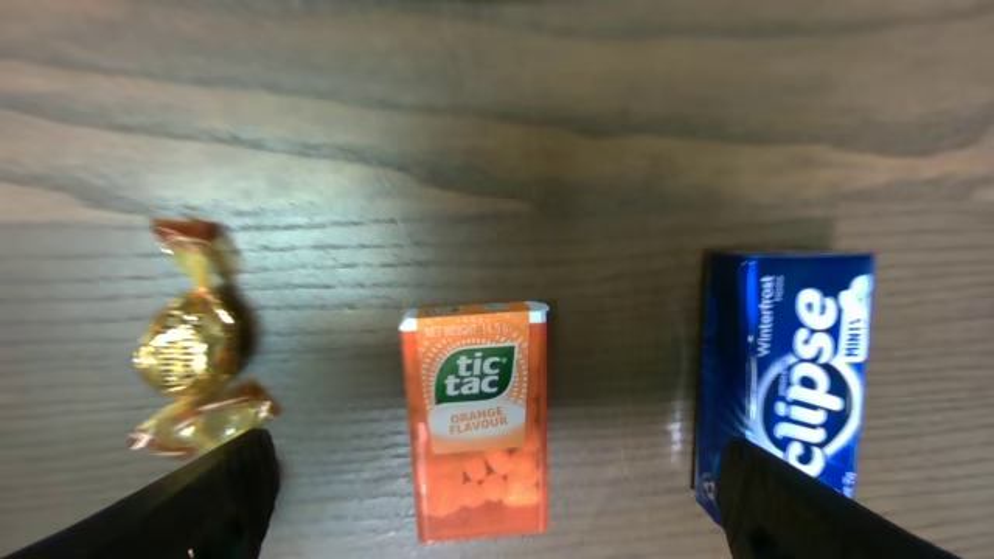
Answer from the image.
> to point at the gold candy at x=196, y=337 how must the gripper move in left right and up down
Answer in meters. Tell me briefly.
It needs 0.075 meters to the left and 0.006 meters up.
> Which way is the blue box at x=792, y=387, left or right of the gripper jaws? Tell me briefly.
Right.
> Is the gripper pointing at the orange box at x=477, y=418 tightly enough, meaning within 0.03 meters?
Yes
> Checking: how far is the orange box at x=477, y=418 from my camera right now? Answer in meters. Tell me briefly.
About 0.130 meters.
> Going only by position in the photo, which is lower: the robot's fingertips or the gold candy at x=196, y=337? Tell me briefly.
In the photo, the robot's fingertips appear lower than the gold candy at x=196, y=337.
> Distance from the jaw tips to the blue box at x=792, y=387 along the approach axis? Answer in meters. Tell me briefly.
Roughly 0.038 meters ahead of the tips.
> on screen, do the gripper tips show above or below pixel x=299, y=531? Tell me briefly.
The gripper tips appear above pixel x=299, y=531 in the photo.
